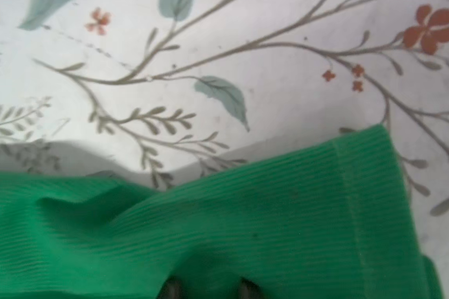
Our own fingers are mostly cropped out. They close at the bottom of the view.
> What is the remaining forward travel for the fingers to reach the green fabric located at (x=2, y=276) in cm?
2.0 cm
> Looking at the gripper, is the green fabric off to its left or its right?
Left
